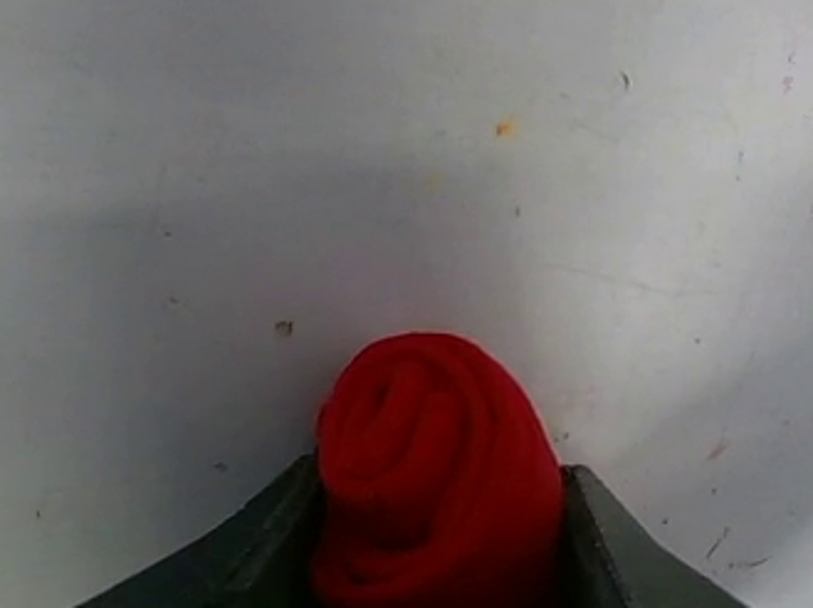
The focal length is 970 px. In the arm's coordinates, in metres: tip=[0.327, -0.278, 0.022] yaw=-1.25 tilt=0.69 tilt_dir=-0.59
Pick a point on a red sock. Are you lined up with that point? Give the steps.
Red sock: pixel (436, 584)
Where the gripper would land, going straight down: (447, 482)
Gap right in the picture: about -0.014 m
Gap up in the picture: about 0.002 m
Picture right, in the arm's axes = (cos(yaw), sin(yaw)) = (cos(-1.25), sin(-1.25)) = (0.315, -0.949)
Picture up, in the arm's axes = (-sin(yaw), cos(yaw)) = (0.949, 0.315)
Move = gap right * picture right + gap up * picture up = -0.014 * (0.315, -0.949) + 0.002 * (0.949, 0.315) = (-0.003, 0.014) m
Goal = tip + move = (0.327, -0.278) + (-0.003, 0.014) = (0.324, -0.264) m
Length of the move = sqrt((-0.003)^2 + 0.014^2) = 0.014 m
Lined up (within 0.02 m)? 0.014 < 0.02, so yes
